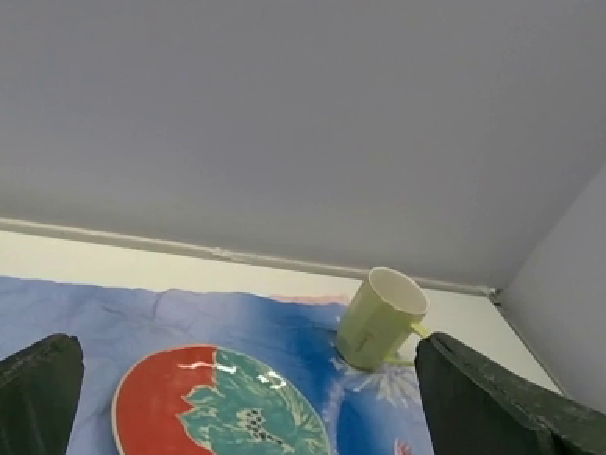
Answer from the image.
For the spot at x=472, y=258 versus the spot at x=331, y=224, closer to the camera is the spot at x=331, y=224.
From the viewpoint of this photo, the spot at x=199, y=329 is 67.6cm away.
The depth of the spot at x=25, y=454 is 11.1cm.
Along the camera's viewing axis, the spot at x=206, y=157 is 75.9cm out.
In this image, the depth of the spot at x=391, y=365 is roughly 77.2cm.
